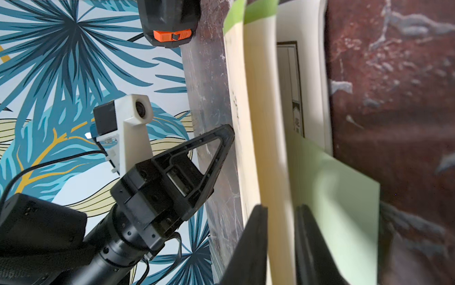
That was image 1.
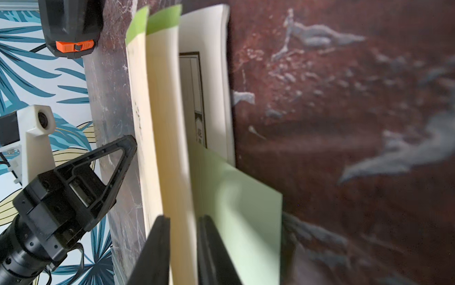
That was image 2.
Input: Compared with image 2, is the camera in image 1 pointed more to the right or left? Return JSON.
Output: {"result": "left"}
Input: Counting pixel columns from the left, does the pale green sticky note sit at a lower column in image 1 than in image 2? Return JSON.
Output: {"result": "no"}
